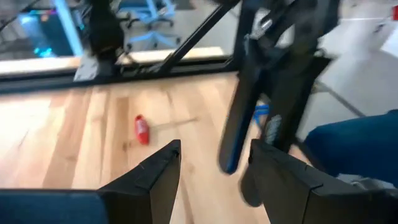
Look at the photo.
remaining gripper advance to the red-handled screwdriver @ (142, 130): 26.1cm.
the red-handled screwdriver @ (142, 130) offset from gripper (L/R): 12.3cm left.
